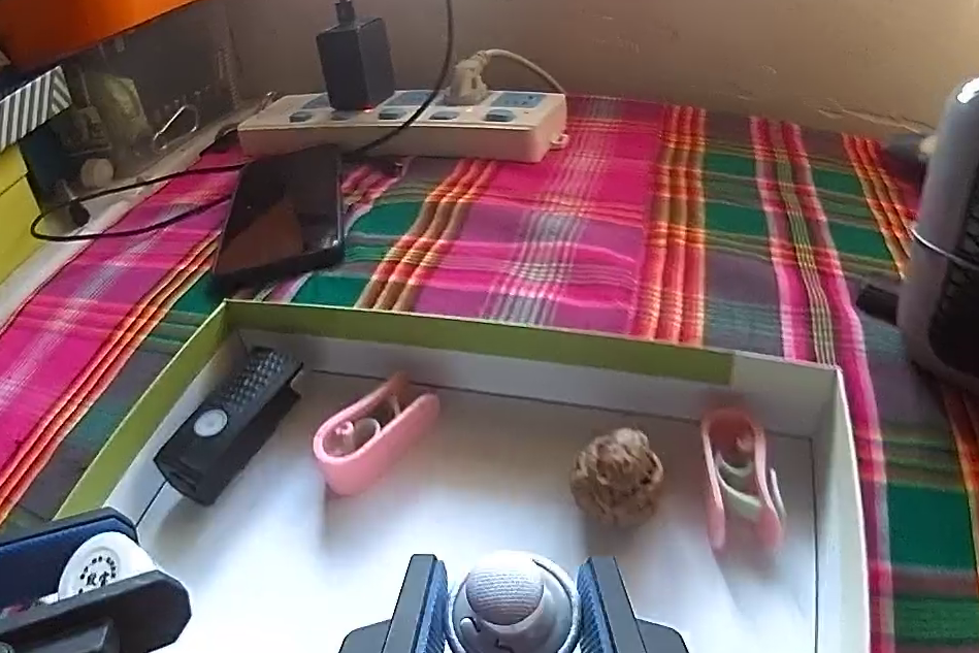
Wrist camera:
**For a two-finger grasp, how wide is the walnut near column 615, row 474 in millimetres?**
27

**I'd like to know the distance between the black phone near column 283, row 227 and the walnut near column 615, row 474. [millimetres]**
254

**Which is farther away in this picture, the walnut near column 615, row 474 or the power strip?**
power strip

